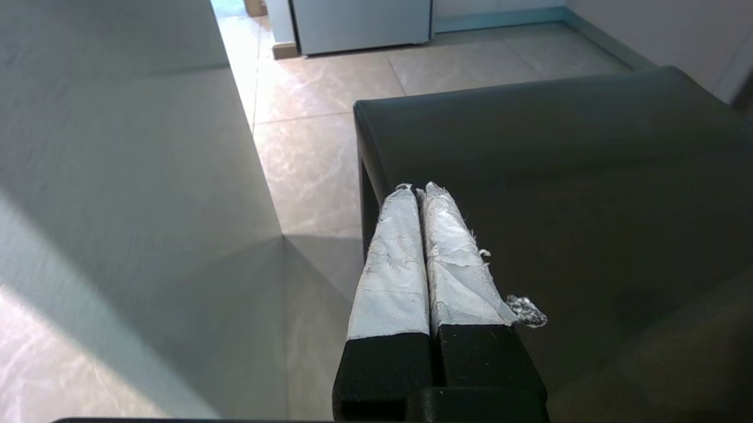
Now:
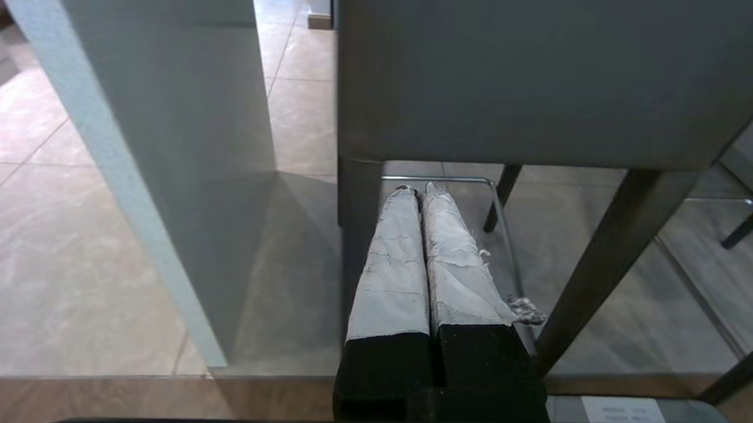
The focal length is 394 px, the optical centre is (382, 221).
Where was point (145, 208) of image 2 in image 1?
[193, 403]
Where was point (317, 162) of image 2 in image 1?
[322, 216]
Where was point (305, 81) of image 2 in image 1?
[286, 122]
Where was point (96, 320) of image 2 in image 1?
out of view
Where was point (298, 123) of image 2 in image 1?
[291, 173]
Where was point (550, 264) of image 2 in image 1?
hidden
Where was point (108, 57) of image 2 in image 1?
[129, 278]
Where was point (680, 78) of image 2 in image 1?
out of view
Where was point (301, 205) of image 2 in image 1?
[318, 271]
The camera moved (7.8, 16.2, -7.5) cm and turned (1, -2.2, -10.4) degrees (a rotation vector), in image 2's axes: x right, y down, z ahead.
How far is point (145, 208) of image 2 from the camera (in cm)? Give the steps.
In image 1: (193, 403)
Lens distortion: small
Without the rotation = (193, 403) rotated by (-1, 2.2, 10.4) degrees = (180, 372)
Parallax in y = 372 − 208 = 164 px
Pixels from centre = 372 − 221 = 151 px
Depth = (focal length × move down − pixels from centre × move ahead) ÷ parallax = (394 × 16.2 − 151 × (-7.5)) ÷ 164 = (6382.8 − (-1132.5)) ÷ 164 = 7515.3 ÷ 164 = 45.8 cm
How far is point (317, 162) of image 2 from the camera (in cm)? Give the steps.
In image 1: (322, 216)
Lens distortion: small
Without the rotation = (322, 216) rotated by (-1, 2.2, 10.4) degrees = (339, 214)
Parallax in y = 214 − 162 = 52 px
Pixels from centre = 214 − 221 = -7 px
Depth = (focal length × move down − pixels from centre × move ahead) ÷ parallax = (394 × 16.2 − (-7) × (-7.5)) ÷ 52 = (6382.8 − 52.5) ÷ 52 = 6330.3 ÷ 52 = 121.7 cm
